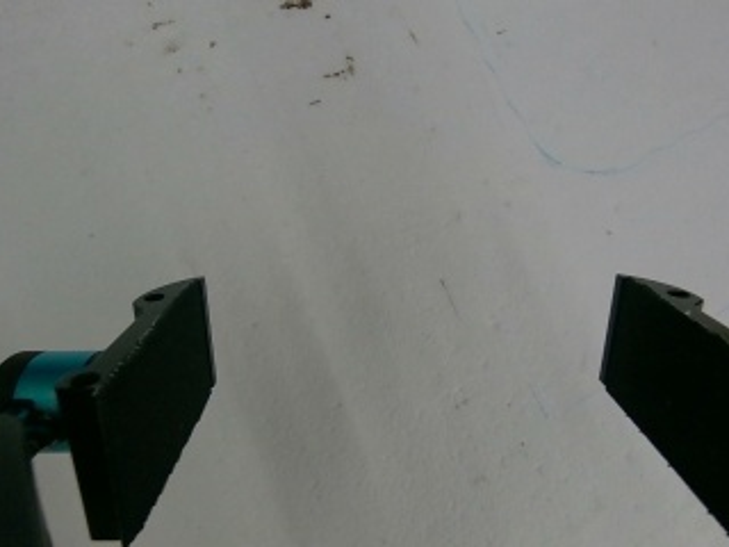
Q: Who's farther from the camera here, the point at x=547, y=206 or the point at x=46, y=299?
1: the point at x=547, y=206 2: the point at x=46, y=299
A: 1
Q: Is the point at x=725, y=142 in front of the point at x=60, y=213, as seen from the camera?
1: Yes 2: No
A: 2
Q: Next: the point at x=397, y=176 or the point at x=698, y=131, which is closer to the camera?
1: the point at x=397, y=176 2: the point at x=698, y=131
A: 1
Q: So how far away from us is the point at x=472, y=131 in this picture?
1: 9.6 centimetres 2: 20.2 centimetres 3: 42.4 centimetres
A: 2
